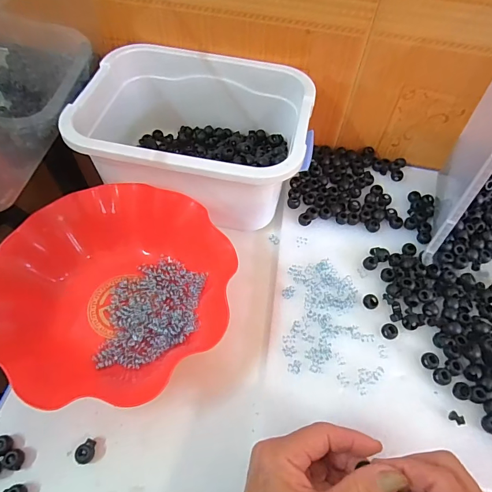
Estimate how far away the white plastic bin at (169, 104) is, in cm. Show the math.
Opposite edges: (61, 113), (305, 155)
Real span ≈ 29.4 cm
Span in the image = √((305 − 61)² + (155 − 113)²) = 248 px
Focal length ≈ 380 px
Depth = focal length × real span / span in the image = 380 × 29.4 / 248 = 45.0 cm
